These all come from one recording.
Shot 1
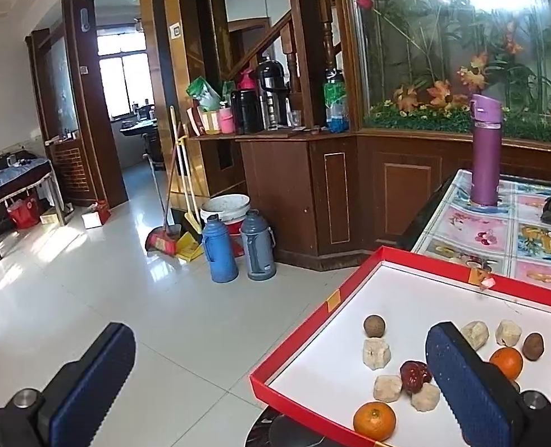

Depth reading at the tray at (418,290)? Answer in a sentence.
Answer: From the look of it, the tray at (418,290) is 0.39 m from the camera.
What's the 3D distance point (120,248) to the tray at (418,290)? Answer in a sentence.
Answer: The straight-line distance between point (120,248) and the tray at (418,290) is 2.47 m.
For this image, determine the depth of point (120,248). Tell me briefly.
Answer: Point (120,248) appears at a camera distance of 2.45 m.
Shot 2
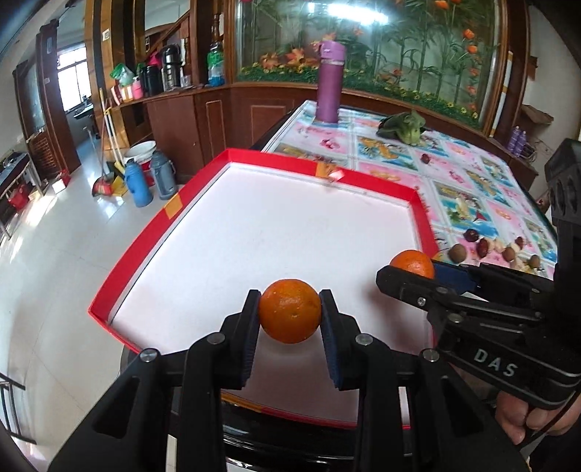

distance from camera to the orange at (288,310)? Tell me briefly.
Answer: The depth of the orange at (288,310) is 0.10 m.
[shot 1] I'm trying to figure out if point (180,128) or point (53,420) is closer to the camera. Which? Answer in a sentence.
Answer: Between point (180,128) and point (53,420), the lens is nearest to point (53,420).
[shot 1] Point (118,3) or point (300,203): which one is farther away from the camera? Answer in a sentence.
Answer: Comparing point (118,3) with point (300,203), the object at greater depth is point (118,3).
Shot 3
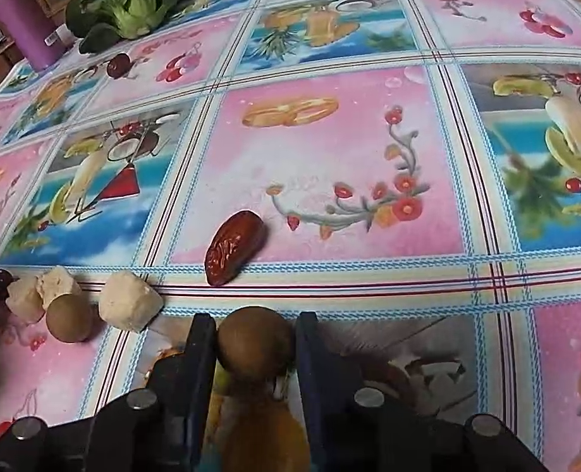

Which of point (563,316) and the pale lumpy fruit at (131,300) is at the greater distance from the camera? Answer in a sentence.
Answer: Comparing how far point (563,316) and the pale lumpy fruit at (131,300) are from the camera, the farther is the pale lumpy fruit at (131,300).
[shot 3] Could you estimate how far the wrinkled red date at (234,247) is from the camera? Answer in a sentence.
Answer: From where the picture was taken, the wrinkled red date at (234,247) is about 0.15 m away.
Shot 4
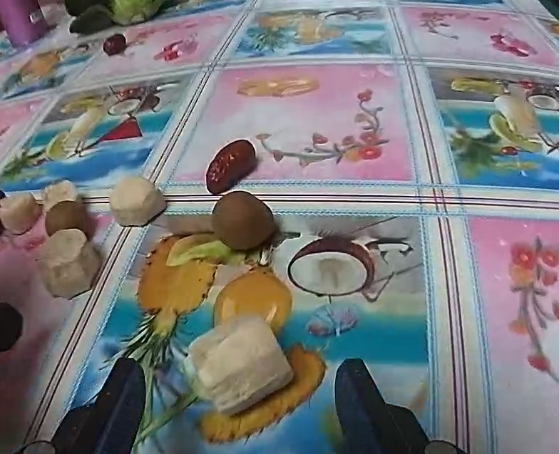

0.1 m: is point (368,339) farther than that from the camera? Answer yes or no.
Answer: Yes
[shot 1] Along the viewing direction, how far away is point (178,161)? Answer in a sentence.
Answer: Relative to the camera, point (178,161) sits at a depth of 2.14 m.
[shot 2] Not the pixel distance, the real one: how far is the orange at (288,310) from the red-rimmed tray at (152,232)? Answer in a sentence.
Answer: Between the orange at (288,310) and the red-rimmed tray at (152,232), the distance is 0.16 m.
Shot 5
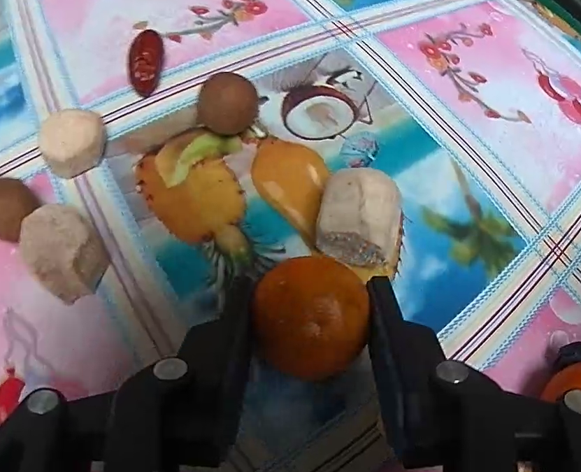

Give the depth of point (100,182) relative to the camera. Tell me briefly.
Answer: The depth of point (100,182) is 0.14 m.
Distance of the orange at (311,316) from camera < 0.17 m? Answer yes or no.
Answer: Yes
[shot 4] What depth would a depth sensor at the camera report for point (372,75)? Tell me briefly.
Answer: Point (372,75) has a depth from the camera of 0.28 m.
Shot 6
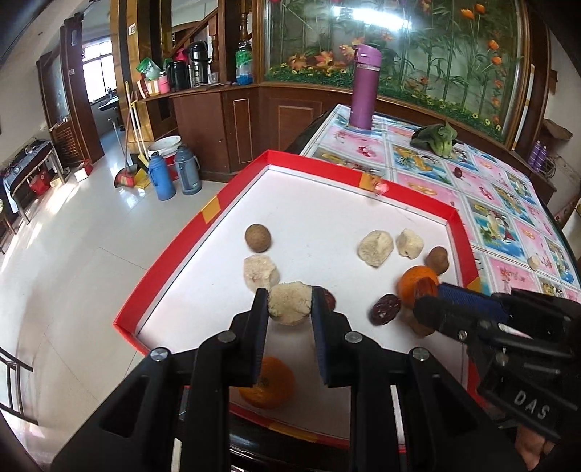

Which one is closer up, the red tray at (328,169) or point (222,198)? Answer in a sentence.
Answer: Of point (222,198) and the red tray at (328,169), the one nearer the lens is point (222,198).
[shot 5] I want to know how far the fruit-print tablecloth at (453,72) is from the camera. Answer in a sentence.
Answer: The z-distance from the camera to the fruit-print tablecloth at (453,72) is 0.20 m.
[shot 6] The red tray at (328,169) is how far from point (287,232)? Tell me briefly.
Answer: Straight-line distance, point (287,232) to the red tray at (328,169): 0.11 m.
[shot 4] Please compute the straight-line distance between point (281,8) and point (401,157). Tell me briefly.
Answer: Point (281,8) and point (401,157) sit about 0.28 m from each other.
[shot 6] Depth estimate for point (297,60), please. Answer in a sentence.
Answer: Seen from the camera, point (297,60) lies at a depth of 1.06 m.
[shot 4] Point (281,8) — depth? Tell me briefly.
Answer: The z-distance from the camera to point (281,8) is 0.41 m.
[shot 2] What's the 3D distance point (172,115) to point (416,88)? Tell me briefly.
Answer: The Euclidean distance from point (172,115) to point (416,88) measures 1.59 m.
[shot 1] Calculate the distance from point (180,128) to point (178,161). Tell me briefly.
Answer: Point (180,128) and point (178,161) are 0.21 m apart.
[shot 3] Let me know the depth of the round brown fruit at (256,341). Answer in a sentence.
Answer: The round brown fruit at (256,341) is at a depth of 0.11 m.
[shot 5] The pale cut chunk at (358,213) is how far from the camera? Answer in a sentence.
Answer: The pale cut chunk at (358,213) appears at a camera distance of 0.12 m.
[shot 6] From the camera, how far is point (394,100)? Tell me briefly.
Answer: The z-distance from the camera to point (394,100) is 1.04 m.
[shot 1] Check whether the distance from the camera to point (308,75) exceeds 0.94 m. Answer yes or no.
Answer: Yes
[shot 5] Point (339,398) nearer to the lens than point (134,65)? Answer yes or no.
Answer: Yes
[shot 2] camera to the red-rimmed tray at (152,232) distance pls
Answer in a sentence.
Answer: From the lens, the red-rimmed tray at (152,232) is about 0.18 m away.
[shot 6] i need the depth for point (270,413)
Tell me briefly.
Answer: The distance from the camera to point (270,413) is 0.11 m.
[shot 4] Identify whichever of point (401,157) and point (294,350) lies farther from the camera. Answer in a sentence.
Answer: As for point (401,157) and point (294,350), the farther away is point (401,157).
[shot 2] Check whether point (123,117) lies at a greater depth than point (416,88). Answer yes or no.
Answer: Yes
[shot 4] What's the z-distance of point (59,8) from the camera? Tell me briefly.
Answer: Point (59,8) appears at a camera distance of 0.65 m.
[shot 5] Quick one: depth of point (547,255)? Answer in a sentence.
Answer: From where the picture was taken, point (547,255) is about 0.15 m away.
